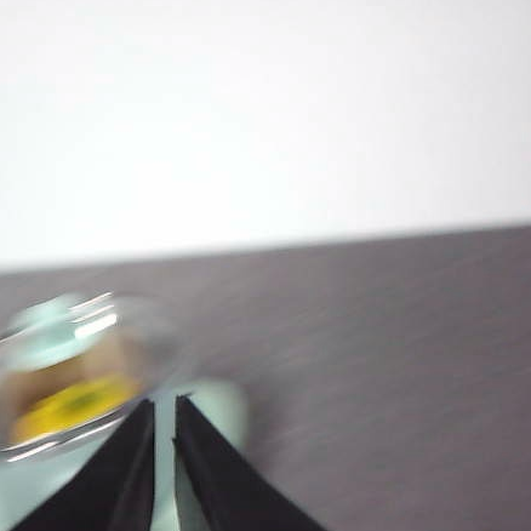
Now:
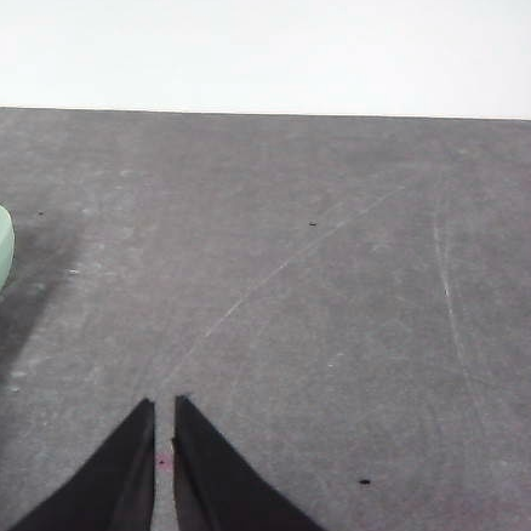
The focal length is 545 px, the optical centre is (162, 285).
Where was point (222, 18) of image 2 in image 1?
[398, 156]
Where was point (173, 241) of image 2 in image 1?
[380, 395]
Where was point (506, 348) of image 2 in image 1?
out of view
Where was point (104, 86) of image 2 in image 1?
[292, 224]
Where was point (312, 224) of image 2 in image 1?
[518, 369]
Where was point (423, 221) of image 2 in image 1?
out of view
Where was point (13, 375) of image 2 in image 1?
out of view
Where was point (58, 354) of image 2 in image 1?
hidden
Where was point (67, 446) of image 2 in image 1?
out of view
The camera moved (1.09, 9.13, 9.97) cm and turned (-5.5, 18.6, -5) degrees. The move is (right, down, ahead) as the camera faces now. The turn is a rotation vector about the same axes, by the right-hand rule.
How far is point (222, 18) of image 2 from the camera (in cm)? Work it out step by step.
Match in image 1: (398, 156)
Lens distortion: small
With the camera's turn undone = (398, 156) rotated by (5.5, -18.6, 5) degrees = (223, 125)
Parallax in y = 125 - 18 = 107 px
Pixels from centre = 125 - 285 = -160 px
Depth = (focal length * move down - pixels from centre * move ahead) / parallax = (545 * 9.13 - (-160) * 9.97) / 107 = (4975.85 - (-1595.2)) / 107 = 6571.05 / 107 = 61.4 cm
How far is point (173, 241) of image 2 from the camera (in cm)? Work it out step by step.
Match in image 1: (380, 395)
Lens distortion: small
With the camera's turn undone = (380, 395) rotated by (5.5, -18.6, 5) degrees = (184, 345)
Parallax in y = 345 - 241 = 104 px
Pixels from centre = 345 - 285 = 60 px
Depth = (focal length * move down - pixels from centre * move ahead) / parallax = (545 * 9.13 - 60 * 9.97) / 104 = (4975.85 - 598.2) / 104 = 4377.65 / 104 = 42.1 cm
